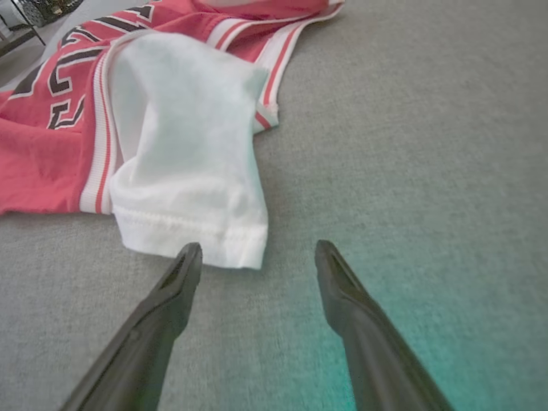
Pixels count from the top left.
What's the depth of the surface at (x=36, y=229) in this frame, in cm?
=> 15.5 centimeters.
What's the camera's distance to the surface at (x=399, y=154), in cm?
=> 14.1 centimeters.
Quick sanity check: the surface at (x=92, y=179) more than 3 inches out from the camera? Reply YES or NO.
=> YES.
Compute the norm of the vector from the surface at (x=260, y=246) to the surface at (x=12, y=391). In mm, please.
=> 134 millimeters.
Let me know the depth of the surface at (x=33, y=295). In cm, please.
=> 13.2 centimeters.
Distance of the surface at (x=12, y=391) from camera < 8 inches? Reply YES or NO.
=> YES.
